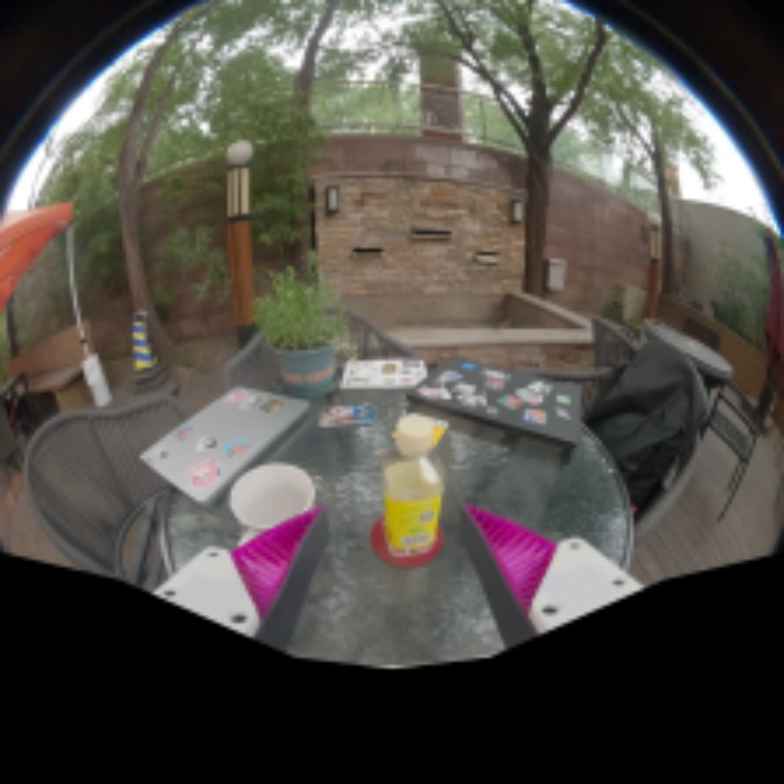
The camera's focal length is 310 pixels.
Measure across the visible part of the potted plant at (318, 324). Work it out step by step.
True span ≈ 17.2 cm
Edges: (272, 345), (346, 312)
Apparent span = √((346 − 272)² + (345 − 312)²) = 81 px
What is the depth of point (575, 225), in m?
3.170
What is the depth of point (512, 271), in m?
3.343
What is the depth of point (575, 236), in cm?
324.6
